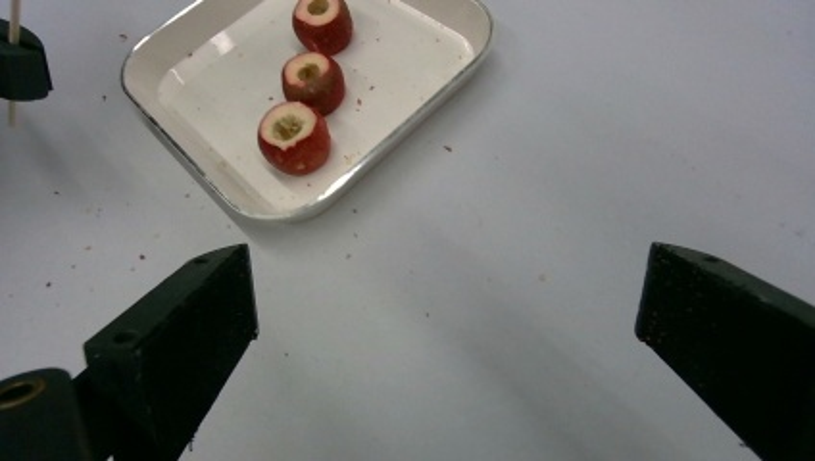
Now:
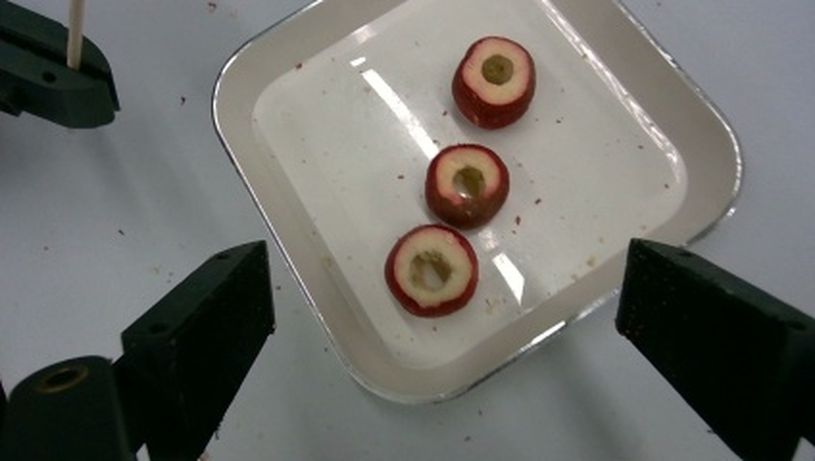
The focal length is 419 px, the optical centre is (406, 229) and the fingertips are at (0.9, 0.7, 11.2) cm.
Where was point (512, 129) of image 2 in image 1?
[345, 52]
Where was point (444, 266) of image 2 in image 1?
[297, 122]
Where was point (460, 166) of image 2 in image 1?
[302, 65]
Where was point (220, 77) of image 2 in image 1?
[127, 60]
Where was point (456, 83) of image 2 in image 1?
[293, 23]
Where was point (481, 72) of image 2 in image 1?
[307, 10]
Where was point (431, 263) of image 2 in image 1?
[289, 126]
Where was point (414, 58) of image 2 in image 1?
[271, 30]
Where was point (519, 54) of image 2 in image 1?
out of view
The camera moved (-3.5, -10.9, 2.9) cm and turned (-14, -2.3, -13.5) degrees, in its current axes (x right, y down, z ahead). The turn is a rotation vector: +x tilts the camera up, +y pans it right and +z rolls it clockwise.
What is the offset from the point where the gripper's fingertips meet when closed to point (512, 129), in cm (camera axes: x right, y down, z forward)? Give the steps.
In image 1: (345, 52)
Lens distortion: small
Without the rotation = (345, 52) rotated by (14, 2.3, 13.5) degrees = (417, -93)
Shift in y = -93 - 129 = -222 px
Pixels from centre = -93 - 229 = -322 px
Depth = (focal length × move down - pixels from centre × move ahead) / shift = (419 × (-10.9) - (-322) × 2.9) / (-222) = (-4567.1 - (-933.8)) / (-222) = -3633.3 / (-222) = 16.4 cm
Right of the camera = (x - centre x) × depth / focal length = (512 - 406) × 16.4 / 419 = 4.1 cm
Down from the camera = (y - centre y) × depth / focal length = (129 - 229) × 16.4 / 419 = -3.9 cm
From the fingertips = (right, down, depth) - fingertips = (4.1, -3.9, 16.4) - (0.9, 0.7, 11.2) = (3.2, -4.6, 5.2) cm
Between the fingers? no
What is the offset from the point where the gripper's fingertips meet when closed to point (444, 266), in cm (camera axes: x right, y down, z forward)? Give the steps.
In image 1: (297, 122)
Lens distortion: small
Without the rotation = (297, 122) rotated by (14, 2.3, 13.5) degrees = (347, -18)
Shift in y = -18 - 266 = -284 px
Pixels from centre = -18 - 229 = -247 px
Depth = (focal length × move down - pixels from centre × move ahead) / shift = (419 × (-10.9) - (-247) × 2.9) / (-284) = (-4567.1 - (-716.3)) / (-284) = -3850.8 / (-284) = 13.6 cm
Right of the camera = (x - centre x) × depth / focal length = (444 - 406) × 13.6 / 419 = 1.2 cm
Down from the camera = (y - centre y) × depth / focal length = (266 - 229) × 13.6 / 419 = 1.2 cm
From the fingertips = (right, down, depth) - fingertips = (1.2, 1.2, 13.6) - (0.9, 0.7, 11.2) = (0.3, 0.5, 2.4) cm
Between the fingers? no
